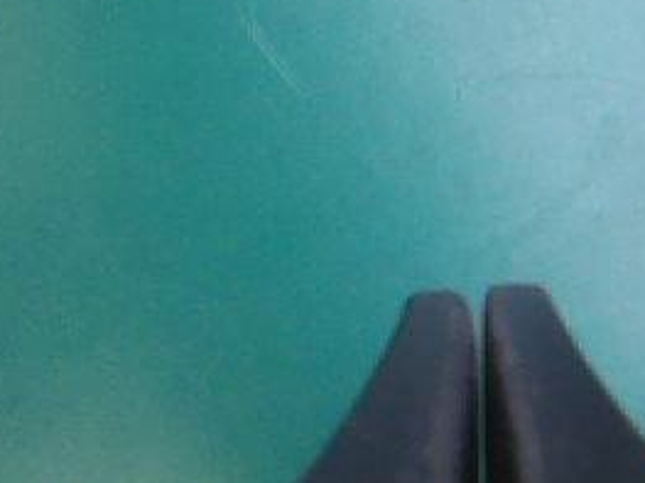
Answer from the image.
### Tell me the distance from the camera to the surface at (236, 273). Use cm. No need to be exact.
23 centimeters

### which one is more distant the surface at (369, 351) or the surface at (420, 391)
the surface at (369, 351)

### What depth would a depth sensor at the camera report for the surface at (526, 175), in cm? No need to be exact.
22 centimeters

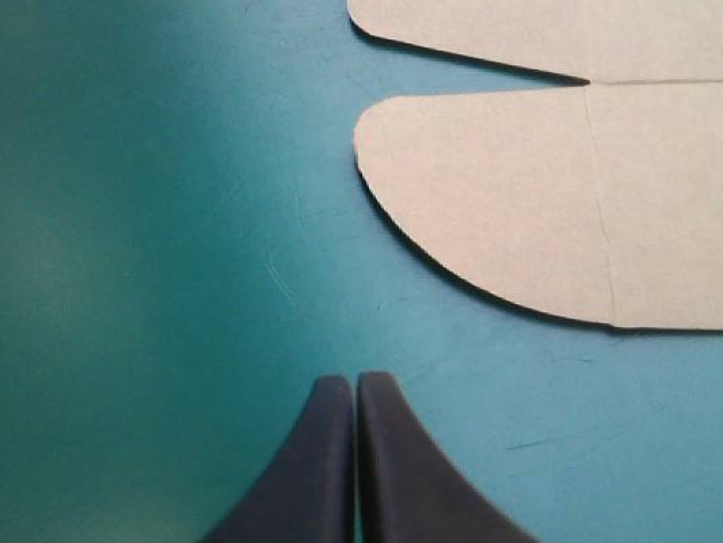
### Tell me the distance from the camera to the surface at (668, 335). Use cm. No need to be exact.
23 centimeters

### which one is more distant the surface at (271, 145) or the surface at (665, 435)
the surface at (271, 145)

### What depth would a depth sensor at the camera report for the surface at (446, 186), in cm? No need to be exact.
26 centimeters

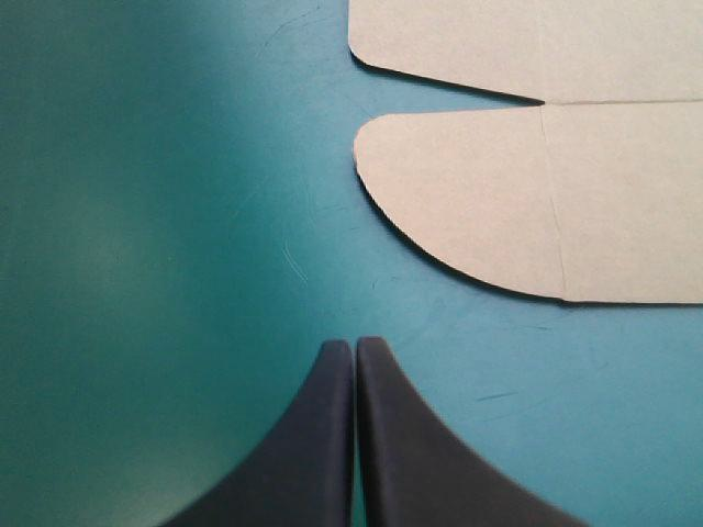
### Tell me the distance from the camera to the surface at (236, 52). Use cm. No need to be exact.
30 centimeters

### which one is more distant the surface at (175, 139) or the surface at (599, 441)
the surface at (175, 139)

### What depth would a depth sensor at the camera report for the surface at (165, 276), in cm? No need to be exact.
25 centimeters

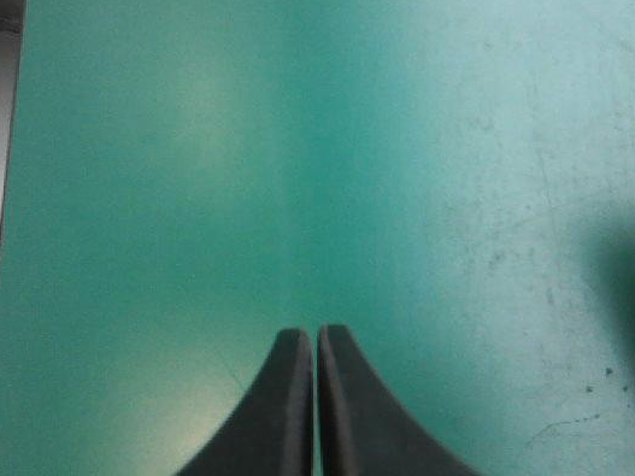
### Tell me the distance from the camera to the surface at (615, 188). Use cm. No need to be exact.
33 centimeters

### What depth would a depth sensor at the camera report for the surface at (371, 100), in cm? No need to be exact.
37 centimeters

